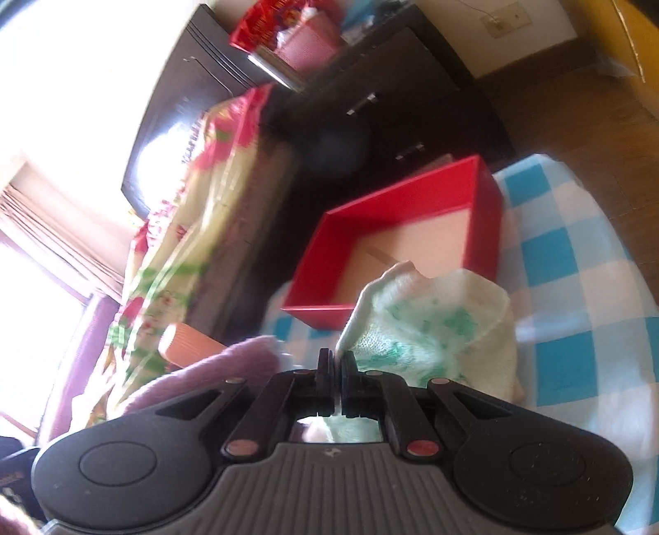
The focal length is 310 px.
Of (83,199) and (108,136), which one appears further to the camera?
(83,199)

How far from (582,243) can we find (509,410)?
246 mm

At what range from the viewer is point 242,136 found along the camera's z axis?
74.4 centimetres

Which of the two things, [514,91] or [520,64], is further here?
[514,91]

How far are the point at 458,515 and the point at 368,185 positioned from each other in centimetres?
92.8

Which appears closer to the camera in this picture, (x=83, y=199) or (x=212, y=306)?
(x=212, y=306)

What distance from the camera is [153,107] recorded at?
110.5cm

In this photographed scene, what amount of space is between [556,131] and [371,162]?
548 mm

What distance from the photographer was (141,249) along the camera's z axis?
1.318m

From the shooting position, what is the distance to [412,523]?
0.121 feet

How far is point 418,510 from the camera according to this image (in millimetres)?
39

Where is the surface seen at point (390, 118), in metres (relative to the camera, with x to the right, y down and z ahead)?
(0.144, -0.418, 0.677)

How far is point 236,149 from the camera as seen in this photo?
0.739 metres

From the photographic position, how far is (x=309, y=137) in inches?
31.06

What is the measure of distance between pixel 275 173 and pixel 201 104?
63.0cm

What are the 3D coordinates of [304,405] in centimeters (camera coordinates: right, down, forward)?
(-0.8, 3.6, 8.7)

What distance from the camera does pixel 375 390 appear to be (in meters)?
0.089

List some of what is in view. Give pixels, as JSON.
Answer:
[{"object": "green-patterned cloth", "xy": [433, 329]}]
